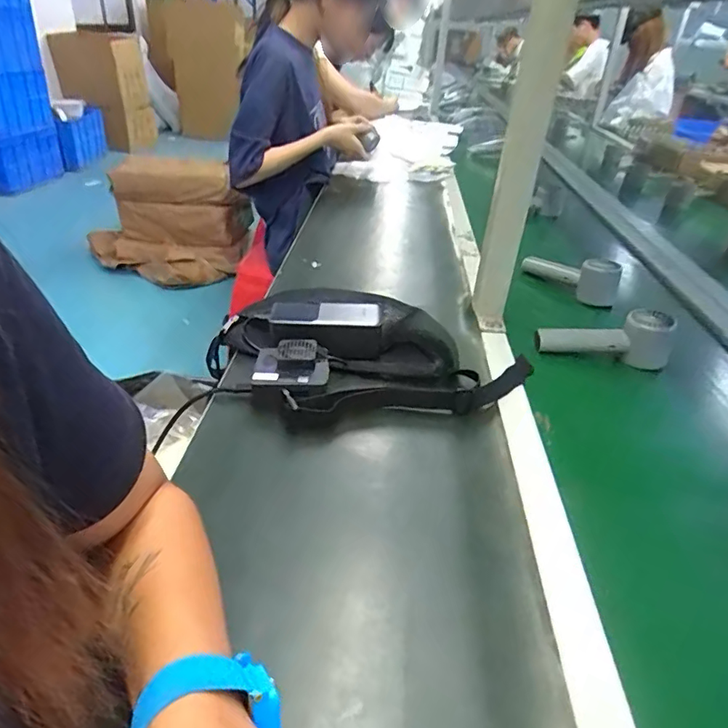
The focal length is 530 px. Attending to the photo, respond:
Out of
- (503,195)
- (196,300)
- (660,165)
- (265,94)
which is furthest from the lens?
(196,300)

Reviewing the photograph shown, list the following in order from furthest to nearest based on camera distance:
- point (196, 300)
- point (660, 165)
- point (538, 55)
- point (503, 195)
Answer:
1. point (196, 300)
2. point (660, 165)
3. point (503, 195)
4. point (538, 55)

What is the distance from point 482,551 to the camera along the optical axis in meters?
0.406

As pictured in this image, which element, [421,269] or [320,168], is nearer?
[421,269]

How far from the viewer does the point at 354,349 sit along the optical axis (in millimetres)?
622

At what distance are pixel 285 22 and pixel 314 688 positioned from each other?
4.667 ft

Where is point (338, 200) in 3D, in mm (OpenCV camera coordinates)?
(-67, -437, 1408)

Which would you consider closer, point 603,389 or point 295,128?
point 603,389

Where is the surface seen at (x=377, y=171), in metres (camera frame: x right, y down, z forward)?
(0.039, -0.563, 1.532)

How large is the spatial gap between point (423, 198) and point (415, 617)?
1.081 metres

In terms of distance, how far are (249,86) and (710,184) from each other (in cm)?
121.4

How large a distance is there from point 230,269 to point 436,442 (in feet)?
7.465

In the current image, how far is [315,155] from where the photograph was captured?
54.19 inches

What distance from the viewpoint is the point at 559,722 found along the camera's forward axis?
0.980 ft

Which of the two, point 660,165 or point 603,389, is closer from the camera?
point 603,389

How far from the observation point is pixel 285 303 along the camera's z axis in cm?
64.7

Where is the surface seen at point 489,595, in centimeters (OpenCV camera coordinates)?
(8.9, 16.5, 37.5)

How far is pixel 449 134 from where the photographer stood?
5.991 feet

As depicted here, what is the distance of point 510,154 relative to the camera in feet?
2.864

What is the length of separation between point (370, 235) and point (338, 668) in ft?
3.599

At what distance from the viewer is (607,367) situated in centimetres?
66.2

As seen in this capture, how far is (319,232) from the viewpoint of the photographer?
137.7 centimetres

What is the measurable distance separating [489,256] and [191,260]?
6.975 feet
